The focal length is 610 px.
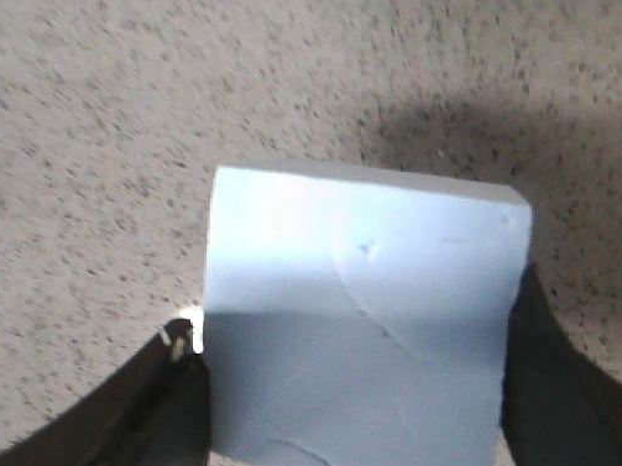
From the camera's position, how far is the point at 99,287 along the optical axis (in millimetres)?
246

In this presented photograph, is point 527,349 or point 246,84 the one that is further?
point 246,84

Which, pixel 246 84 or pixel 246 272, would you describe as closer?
pixel 246 272

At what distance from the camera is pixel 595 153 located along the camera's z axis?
0.203 meters

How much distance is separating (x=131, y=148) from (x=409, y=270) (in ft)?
0.525

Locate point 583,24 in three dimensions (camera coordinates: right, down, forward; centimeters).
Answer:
(9.3, -7.1, 20.1)

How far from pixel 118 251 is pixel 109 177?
0.029 meters

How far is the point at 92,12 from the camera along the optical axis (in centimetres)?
24.1

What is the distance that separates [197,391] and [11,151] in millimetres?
184

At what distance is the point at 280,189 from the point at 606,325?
5.66 inches

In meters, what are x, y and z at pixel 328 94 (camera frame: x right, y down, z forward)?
(0.006, -0.051, 0.222)

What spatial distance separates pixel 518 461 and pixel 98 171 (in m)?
0.193

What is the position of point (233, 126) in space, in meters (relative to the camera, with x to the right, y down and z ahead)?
(-0.030, -0.040, 0.231)

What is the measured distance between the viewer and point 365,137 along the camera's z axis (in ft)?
0.722

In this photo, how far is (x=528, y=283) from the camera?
11.4 centimetres

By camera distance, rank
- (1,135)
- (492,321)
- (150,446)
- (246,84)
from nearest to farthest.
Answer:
(150,446) → (492,321) → (246,84) → (1,135)

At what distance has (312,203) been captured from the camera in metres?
0.115

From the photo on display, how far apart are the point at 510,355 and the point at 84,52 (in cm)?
20.6

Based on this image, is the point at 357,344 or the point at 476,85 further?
the point at 476,85

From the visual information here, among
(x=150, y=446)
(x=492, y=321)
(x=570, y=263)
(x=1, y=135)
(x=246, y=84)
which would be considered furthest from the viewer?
(x=1, y=135)

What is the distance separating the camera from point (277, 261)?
0.117m

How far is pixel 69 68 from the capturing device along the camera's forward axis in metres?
0.244

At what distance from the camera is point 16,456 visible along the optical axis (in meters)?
0.076
